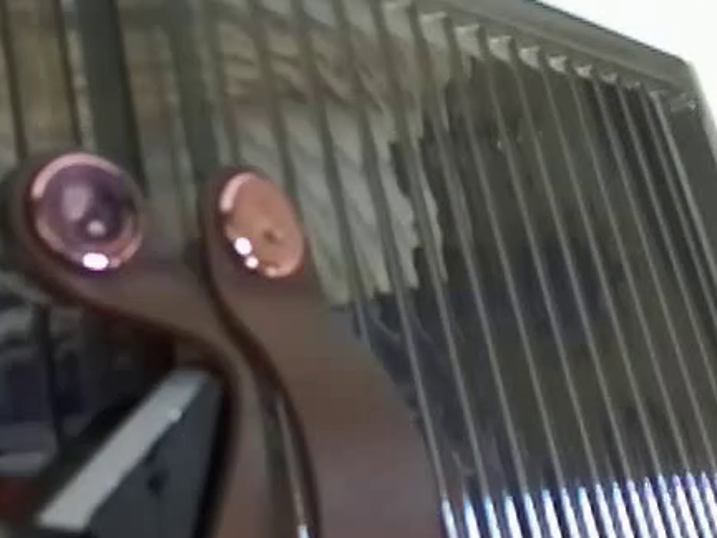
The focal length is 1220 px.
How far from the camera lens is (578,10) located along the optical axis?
0.965ft

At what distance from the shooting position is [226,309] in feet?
0.55

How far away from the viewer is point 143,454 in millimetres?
123

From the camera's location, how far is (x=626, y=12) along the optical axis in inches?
12.08

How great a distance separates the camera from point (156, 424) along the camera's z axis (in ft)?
0.42

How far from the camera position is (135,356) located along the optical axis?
17.3 cm
